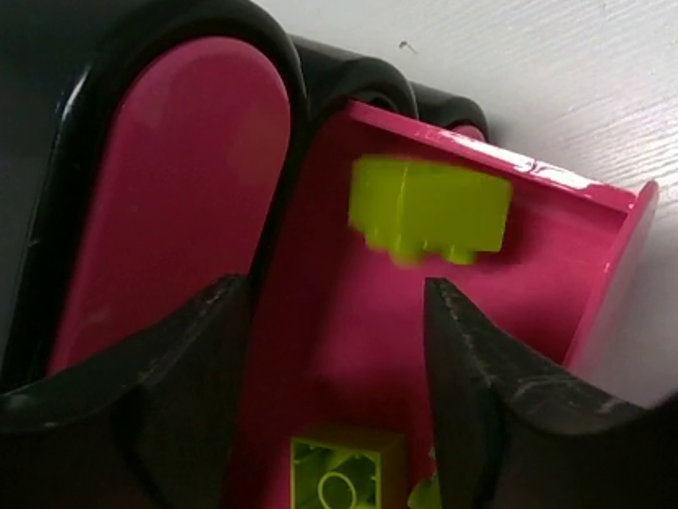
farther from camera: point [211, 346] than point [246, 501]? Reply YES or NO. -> NO.
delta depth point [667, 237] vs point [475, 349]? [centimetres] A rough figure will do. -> 13
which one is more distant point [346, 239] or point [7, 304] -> point [346, 239]
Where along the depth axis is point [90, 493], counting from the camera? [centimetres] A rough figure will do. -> 7
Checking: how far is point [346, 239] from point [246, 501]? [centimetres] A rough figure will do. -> 10
